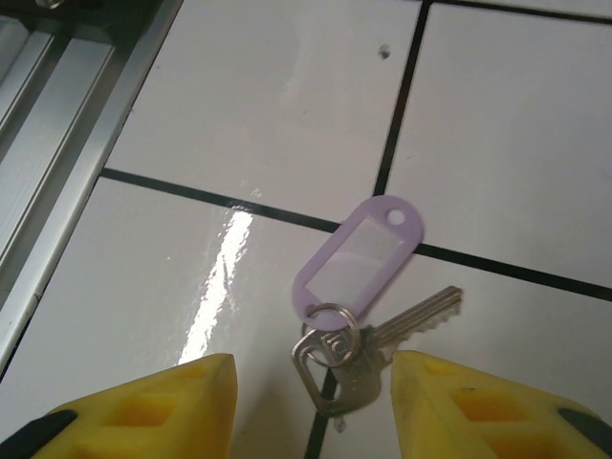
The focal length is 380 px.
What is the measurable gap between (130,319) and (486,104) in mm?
138

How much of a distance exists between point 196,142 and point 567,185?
124 millimetres

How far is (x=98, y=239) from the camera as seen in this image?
128mm

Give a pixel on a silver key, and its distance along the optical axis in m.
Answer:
(421,316), 0.110 m

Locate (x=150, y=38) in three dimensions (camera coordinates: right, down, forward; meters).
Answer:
(-0.064, -0.080, 0.153)

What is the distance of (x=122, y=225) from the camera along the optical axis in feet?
0.422

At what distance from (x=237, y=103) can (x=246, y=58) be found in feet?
0.067

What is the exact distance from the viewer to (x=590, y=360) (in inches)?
4.03

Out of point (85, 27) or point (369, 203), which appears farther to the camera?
point (85, 27)

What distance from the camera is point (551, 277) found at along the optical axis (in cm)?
11.0

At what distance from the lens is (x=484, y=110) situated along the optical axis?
0.420 feet

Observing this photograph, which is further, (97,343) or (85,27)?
(85,27)

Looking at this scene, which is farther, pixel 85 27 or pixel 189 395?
pixel 85 27

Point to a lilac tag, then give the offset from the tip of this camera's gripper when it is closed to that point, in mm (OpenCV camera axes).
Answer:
(359,254), offset (14, -28, 22)

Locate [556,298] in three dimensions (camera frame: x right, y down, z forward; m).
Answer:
(0.072, 0.019, 0.108)

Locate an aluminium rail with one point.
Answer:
(58,143)

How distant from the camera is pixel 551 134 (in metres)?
0.123

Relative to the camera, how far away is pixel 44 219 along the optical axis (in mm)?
134

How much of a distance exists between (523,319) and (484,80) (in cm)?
8.2

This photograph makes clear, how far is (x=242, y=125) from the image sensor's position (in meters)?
0.136
